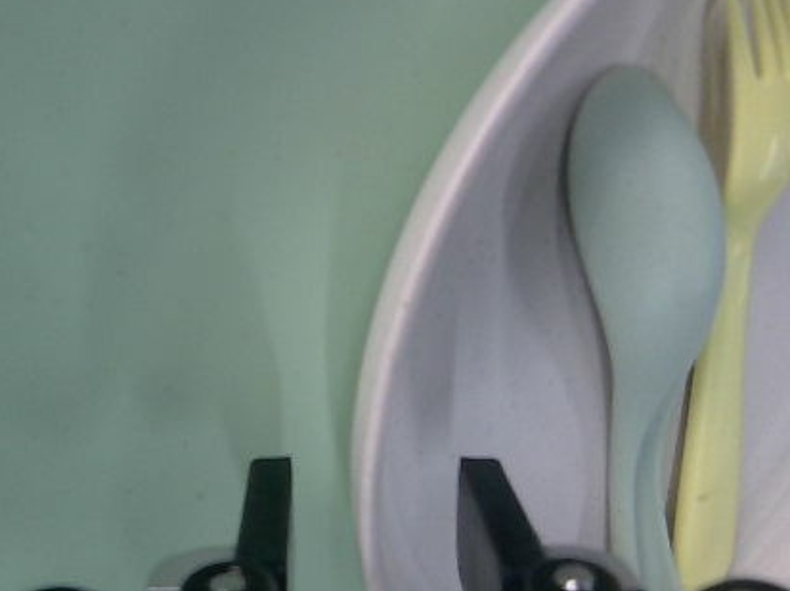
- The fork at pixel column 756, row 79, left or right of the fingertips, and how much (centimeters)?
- Right 8.5 cm
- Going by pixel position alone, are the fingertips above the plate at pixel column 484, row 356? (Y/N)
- N
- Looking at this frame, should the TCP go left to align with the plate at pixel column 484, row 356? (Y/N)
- N
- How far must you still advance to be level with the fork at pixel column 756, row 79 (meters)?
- 0.059 m
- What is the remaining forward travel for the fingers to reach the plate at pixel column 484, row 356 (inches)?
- 2.2 in
